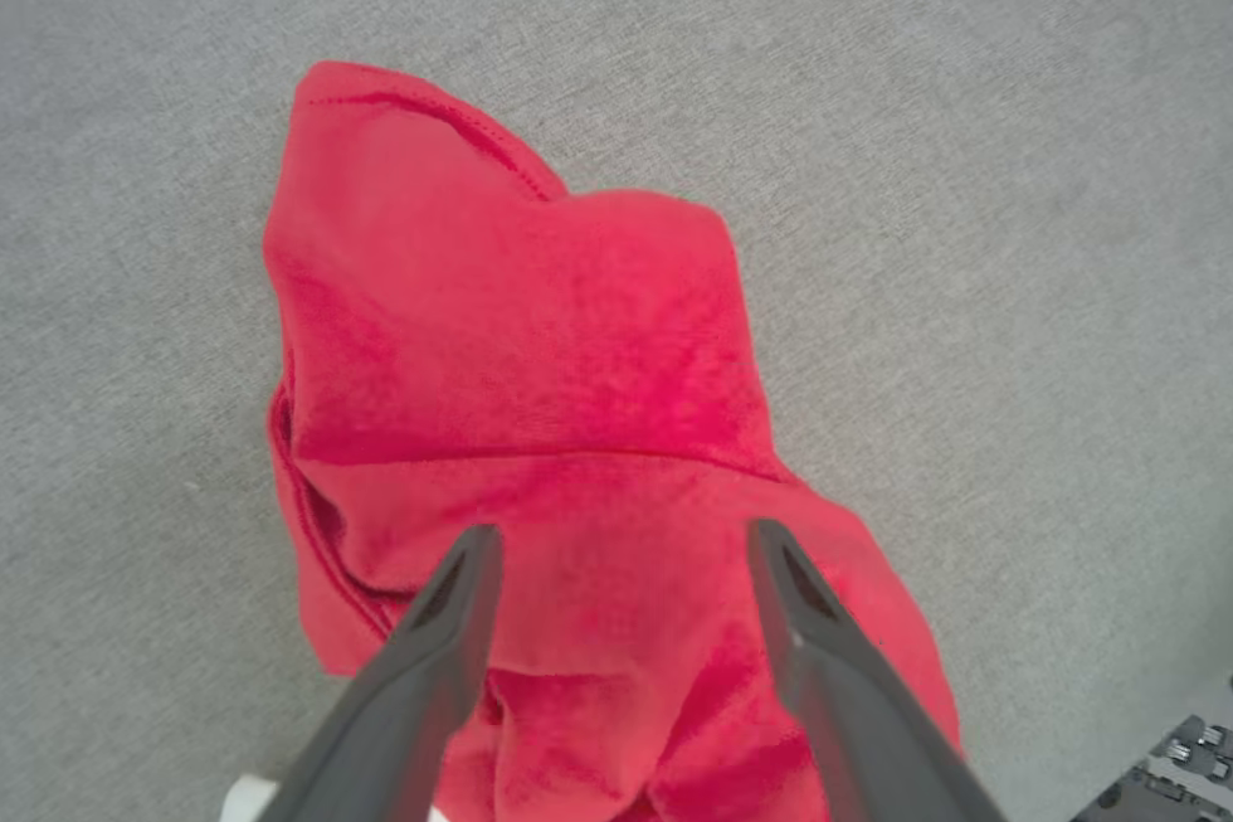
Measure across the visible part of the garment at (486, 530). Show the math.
Real span ≈ 14.4 cm
Endpoints: (302, 624), (762, 390)
Span in the image = sqrt((762 - 302)^2 + (624 - 390)^2) = 516 px
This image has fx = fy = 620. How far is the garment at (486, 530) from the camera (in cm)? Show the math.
Depth = focal length * real span / span in the image = 620 * 14.4 / 516 = 17.3 cm
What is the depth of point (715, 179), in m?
0.202
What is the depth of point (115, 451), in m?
0.178
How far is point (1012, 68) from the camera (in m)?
0.221
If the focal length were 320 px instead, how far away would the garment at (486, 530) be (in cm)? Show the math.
Depth = focal length * real span / span in the image = 320 * 14.4 / 516 = 8.9 cm
